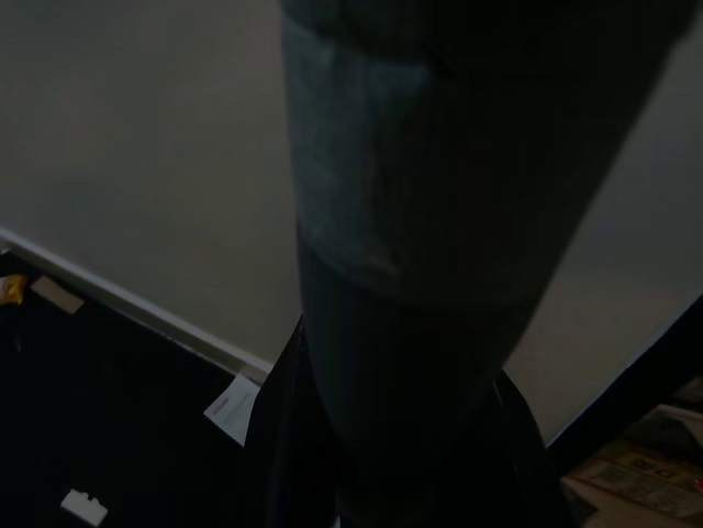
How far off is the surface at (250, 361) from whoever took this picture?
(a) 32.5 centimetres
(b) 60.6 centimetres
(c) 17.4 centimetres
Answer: (b)
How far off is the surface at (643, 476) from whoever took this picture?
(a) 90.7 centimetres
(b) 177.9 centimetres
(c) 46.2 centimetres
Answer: (c)
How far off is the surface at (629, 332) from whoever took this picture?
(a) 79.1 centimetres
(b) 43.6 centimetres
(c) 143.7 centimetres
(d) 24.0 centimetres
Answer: (d)
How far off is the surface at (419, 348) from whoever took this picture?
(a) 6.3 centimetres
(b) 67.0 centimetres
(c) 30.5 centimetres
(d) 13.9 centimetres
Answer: (a)
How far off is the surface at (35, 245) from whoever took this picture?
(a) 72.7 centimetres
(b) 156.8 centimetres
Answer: (a)
